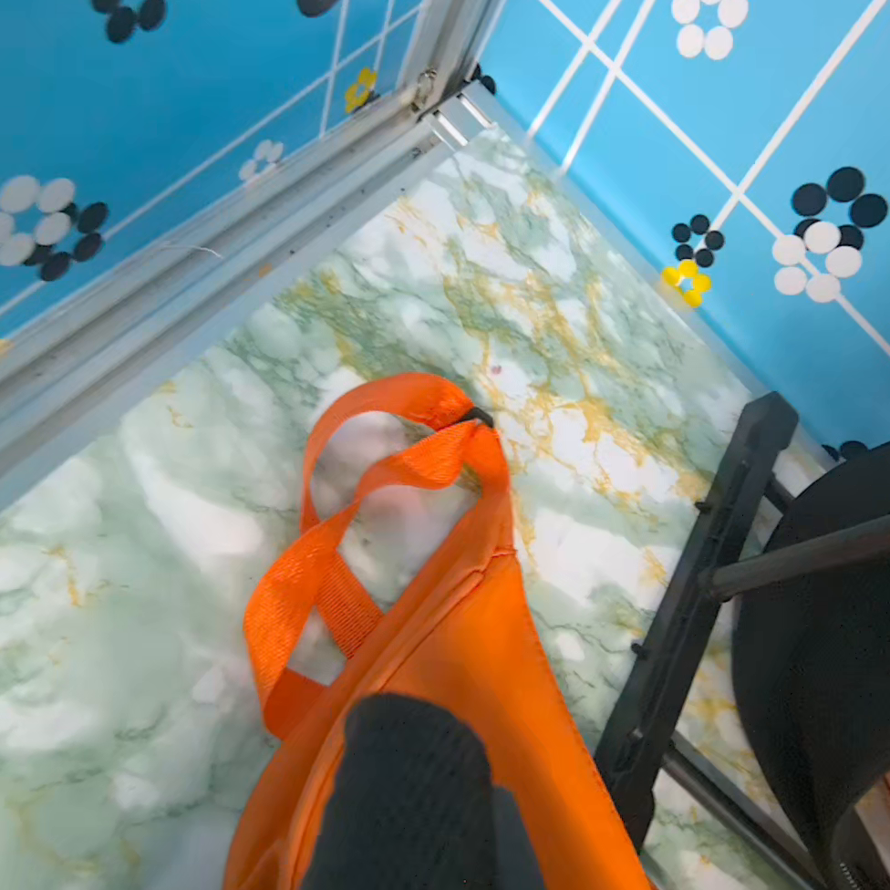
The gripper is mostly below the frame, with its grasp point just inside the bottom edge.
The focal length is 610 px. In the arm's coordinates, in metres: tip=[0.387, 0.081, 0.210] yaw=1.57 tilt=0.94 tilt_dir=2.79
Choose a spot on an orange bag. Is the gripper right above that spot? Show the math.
Orange bag: pixel (470, 642)
Spot straight below the gripper: (277, 773)
Error right in the picture ≈ 0.075 m
Error up in the picture ≈ 0.049 m
Picture right, in the arm's axes = (cos(yaw), sin(yaw)) = (cos(1.57), sin(1.57)) = (0.001, 1.000)
Picture up, in the arm's axes = (-sin(yaw), cos(yaw)) = (-1.000, 0.001)
Move = error right × picture right + error up × picture up = 0.075 × (0.001, 1.000) + 0.049 × (-1.000, 0.001) = (-0.049, 0.075) m
New position = tip + move = (0.387, 0.081) + (-0.049, 0.075) = (0.338, 0.156) m
Distance to move = √((-0.049)² + 0.075²) = 0.090 m
Lined up (within 0.02 m)? 0.090 ≥ 0.02, so no
